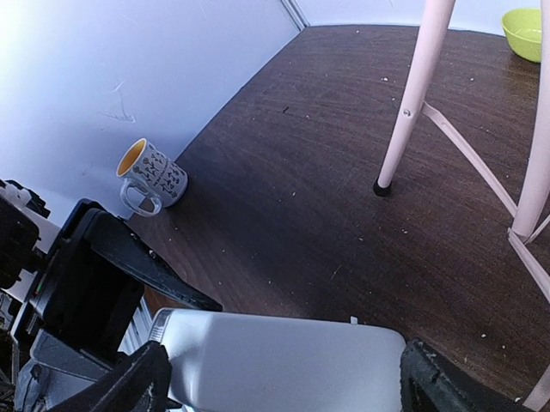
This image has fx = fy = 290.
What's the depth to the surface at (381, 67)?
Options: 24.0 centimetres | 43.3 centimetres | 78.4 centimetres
43.3 centimetres
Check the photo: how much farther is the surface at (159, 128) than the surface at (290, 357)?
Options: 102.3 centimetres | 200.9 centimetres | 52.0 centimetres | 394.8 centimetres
52.0 centimetres
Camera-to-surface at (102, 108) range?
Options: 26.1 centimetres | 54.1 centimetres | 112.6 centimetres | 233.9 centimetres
54.1 centimetres
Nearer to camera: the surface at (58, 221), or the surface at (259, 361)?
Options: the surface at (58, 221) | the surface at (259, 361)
the surface at (259, 361)
